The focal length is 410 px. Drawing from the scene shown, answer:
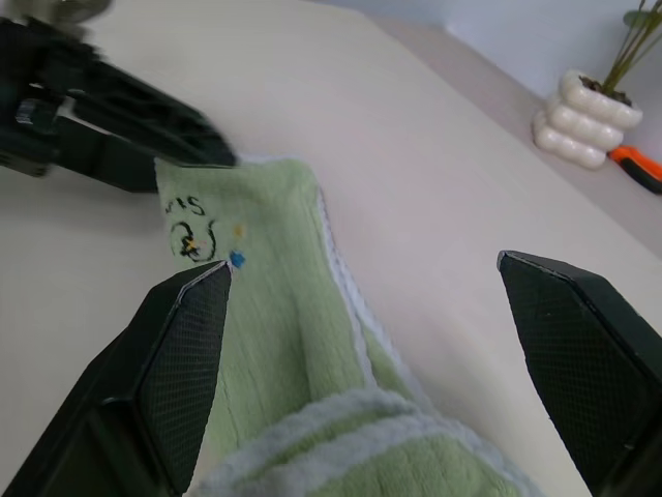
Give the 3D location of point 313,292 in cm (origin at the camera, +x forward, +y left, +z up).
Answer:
(20.6, 0.6, -2.2)

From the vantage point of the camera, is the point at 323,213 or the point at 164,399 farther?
the point at 323,213

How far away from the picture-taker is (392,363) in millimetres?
187

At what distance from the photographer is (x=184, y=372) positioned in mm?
72

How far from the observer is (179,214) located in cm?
20.8

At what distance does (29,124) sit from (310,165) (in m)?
0.176

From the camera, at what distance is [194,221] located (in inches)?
8.29

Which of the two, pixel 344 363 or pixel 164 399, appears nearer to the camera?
pixel 164 399

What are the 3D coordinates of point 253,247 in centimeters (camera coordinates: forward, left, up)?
(21.6, 3.8, 0.0)

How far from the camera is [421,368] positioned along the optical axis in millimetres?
192

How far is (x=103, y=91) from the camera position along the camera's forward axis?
15.5cm

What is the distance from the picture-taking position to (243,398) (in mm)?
159

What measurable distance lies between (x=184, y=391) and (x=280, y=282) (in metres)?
0.136

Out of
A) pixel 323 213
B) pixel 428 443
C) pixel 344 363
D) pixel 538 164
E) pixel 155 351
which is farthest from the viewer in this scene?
pixel 538 164

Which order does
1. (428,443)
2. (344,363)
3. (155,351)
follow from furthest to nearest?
(344,363) > (428,443) > (155,351)

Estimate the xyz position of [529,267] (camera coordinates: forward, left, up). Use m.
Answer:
(0.090, -0.045, -0.004)

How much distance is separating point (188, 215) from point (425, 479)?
16.0cm

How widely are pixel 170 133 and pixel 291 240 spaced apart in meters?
0.085

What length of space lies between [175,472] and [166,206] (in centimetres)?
16.1

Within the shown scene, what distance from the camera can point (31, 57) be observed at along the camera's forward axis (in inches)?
5.74

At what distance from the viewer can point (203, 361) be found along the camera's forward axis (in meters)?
0.081

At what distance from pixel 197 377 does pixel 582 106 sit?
1.740ft

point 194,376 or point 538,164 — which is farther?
point 538,164
